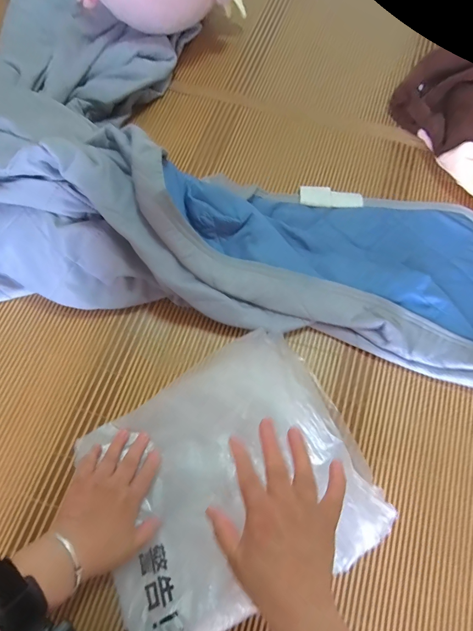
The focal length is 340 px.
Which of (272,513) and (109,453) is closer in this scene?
(272,513)

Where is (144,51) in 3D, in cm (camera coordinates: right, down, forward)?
(-16.9, -45.6, 63.0)

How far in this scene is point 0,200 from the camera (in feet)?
1.424

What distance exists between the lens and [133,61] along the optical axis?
24.17 inches

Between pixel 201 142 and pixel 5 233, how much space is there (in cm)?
36.5

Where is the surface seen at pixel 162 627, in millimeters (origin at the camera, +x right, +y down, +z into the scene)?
(-73, 302, 298)

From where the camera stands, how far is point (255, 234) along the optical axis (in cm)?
49.9

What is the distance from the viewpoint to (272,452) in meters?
0.315

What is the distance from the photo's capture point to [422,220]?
0.577 m

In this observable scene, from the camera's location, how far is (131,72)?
2.014 feet

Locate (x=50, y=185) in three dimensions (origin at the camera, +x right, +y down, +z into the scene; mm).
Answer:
(-232, -155, 413)

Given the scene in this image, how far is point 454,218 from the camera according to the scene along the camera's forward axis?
591mm

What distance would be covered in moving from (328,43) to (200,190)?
0.496 meters

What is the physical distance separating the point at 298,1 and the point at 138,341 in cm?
79.6

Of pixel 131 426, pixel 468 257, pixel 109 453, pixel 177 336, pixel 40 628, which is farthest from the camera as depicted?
pixel 468 257

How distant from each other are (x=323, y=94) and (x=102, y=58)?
1.335ft

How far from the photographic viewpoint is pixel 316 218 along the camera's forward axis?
574 millimetres

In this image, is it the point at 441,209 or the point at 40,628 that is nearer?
the point at 40,628

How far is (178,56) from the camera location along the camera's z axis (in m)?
0.688

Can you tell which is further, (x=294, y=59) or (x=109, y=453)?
(x=294, y=59)

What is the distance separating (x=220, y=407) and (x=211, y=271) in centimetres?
17.9

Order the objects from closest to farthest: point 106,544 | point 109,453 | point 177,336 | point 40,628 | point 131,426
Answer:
point 40,628
point 106,544
point 109,453
point 131,426
point 177,336

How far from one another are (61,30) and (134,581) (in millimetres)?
865
